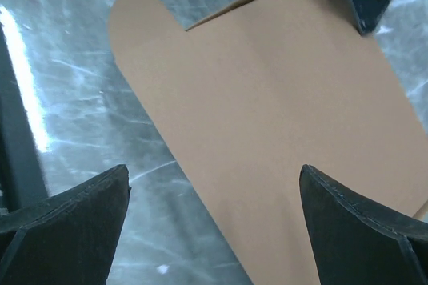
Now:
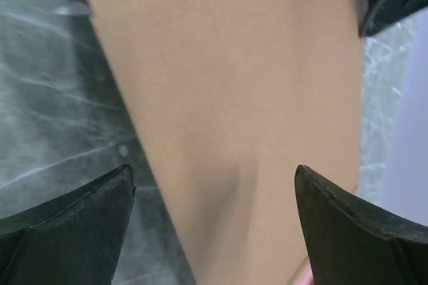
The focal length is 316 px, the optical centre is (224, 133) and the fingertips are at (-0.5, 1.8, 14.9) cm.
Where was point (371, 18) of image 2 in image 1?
[358, 17]
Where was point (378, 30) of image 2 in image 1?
[372, 24]
